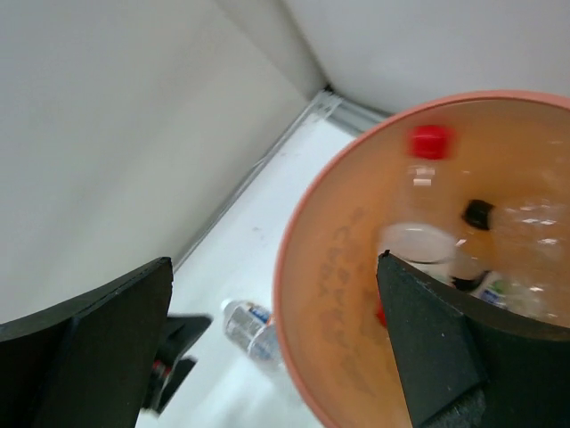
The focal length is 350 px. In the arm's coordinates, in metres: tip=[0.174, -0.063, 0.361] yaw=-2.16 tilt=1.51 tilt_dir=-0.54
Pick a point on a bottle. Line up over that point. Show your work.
Bottle: pixel (411, 238)
Spot straight below the gripper: (484, 380)
Offset right in the picture: about -0.002 m
Offset up in the picture: about 0.113 m
Picture right, in the arm's axes = (cos(yaw), sin(yaw)) = (cos(-2.16), sin(-2.16)) = (-0.556, -0.831)
Picture up, in the arm's axes = (-sin(yaw), cos(yaw)) = (0.831, -0.556)
Move = offset right * picture right + offset up * picture up = -0.002 * (-0.556, -0.831) + 0.113 * (0.831, -0.556) = (0.095, -0.061) m
Goal = tip + move = (0.174, -0.063) + (0.095, -0.061) = (0.269, -0.124) m
Length of the move = sqrt(0.095^2 + (-0.061)^2) = 0.113 m
Lined up to begin with (within 0.02 m)? 0.113 >= 0.02, so no
